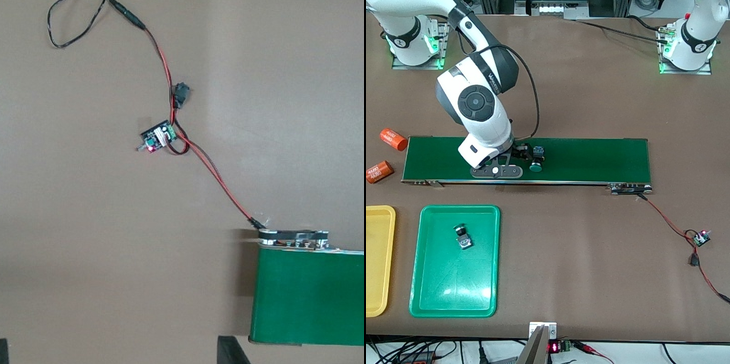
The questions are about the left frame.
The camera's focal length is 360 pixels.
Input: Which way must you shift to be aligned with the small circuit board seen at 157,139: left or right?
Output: right
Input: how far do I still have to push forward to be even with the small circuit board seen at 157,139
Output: approx. 41.7 centimetres
